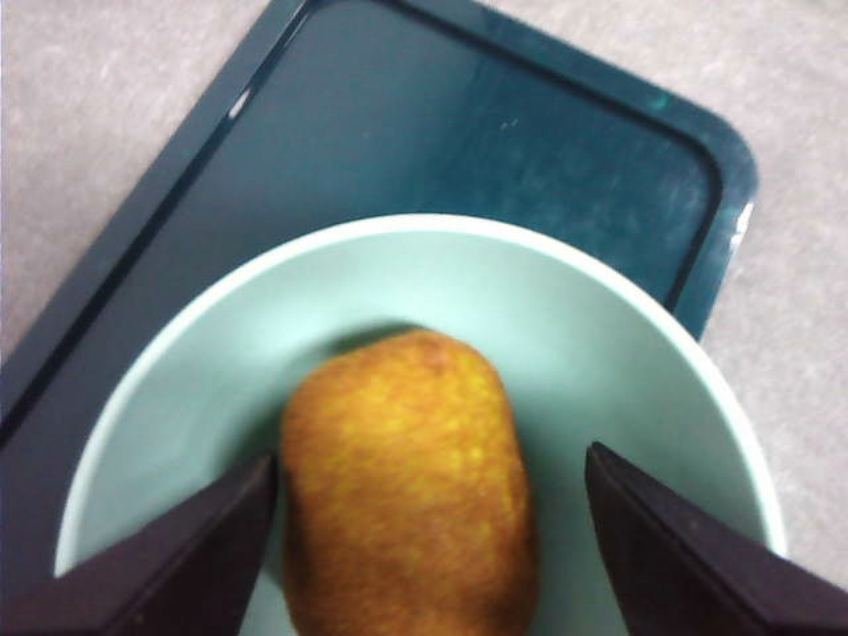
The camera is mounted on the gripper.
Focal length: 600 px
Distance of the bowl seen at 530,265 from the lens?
12.6 cm.

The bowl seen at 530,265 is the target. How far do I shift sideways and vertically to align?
1.9 cm to the right and 3.7 cm up.

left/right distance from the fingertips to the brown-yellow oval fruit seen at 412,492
0.5 cm to the left.

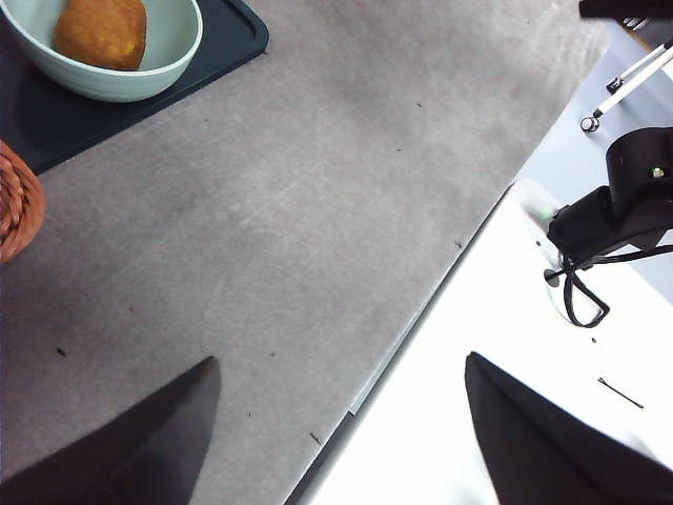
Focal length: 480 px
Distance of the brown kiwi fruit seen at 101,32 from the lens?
31.1 cm.

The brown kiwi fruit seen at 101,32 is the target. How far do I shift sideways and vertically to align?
15.9 cm to the left and 9.6 cm up.

